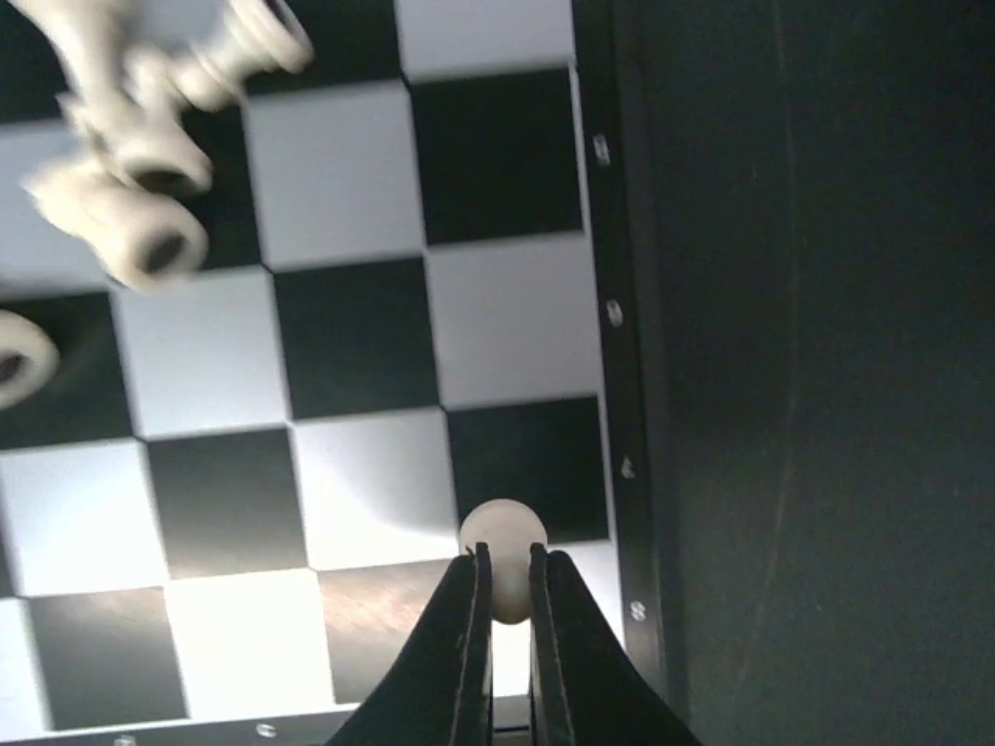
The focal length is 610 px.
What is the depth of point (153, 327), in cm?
12.2
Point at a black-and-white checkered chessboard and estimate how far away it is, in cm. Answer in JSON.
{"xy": [254, 457], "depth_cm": 12.5}
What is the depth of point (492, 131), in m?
0.117
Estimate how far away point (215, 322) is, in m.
0.122
